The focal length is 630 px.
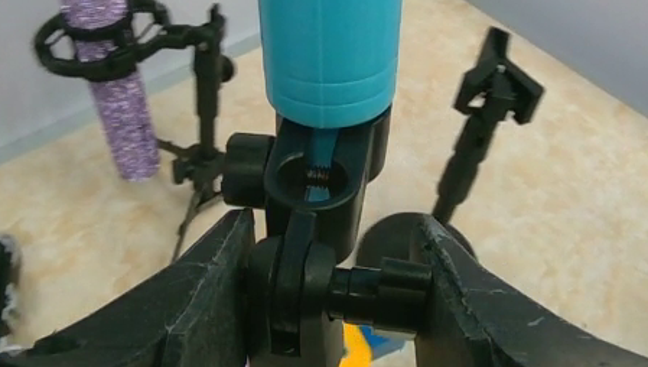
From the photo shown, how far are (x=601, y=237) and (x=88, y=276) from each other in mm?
475

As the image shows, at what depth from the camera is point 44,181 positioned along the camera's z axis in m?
0.567

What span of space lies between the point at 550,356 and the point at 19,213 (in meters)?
0.551

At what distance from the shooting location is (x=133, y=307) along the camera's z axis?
3.53 inches

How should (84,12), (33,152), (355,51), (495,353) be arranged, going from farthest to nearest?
(33,152) > (84,12) > (355,51) > (495,353)

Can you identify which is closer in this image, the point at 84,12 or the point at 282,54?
the point at 282,54

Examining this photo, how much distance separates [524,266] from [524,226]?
1.88 inches

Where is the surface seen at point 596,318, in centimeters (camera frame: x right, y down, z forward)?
(24.0, 11.8, 55.2)

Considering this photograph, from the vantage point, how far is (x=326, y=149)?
0.144m

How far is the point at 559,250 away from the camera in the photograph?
595 mm

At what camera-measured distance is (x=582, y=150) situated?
0.689m

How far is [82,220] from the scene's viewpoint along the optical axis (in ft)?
1.789

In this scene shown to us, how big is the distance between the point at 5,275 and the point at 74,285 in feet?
0.185

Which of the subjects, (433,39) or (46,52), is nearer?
(46,52)

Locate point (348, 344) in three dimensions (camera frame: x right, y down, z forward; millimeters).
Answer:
(18, 119, 469)

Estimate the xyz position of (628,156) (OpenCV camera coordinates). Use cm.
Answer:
(34.2, -3.0, 69.4)

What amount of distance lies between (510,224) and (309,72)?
512 millimetres

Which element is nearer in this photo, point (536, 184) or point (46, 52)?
point (46, 52)

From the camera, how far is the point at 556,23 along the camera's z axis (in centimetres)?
84.9

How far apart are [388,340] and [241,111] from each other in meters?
0.296

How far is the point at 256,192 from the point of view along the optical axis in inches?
5.62

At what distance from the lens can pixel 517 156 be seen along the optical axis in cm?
67.0

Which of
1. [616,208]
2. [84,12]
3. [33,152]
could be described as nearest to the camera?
[84,12]
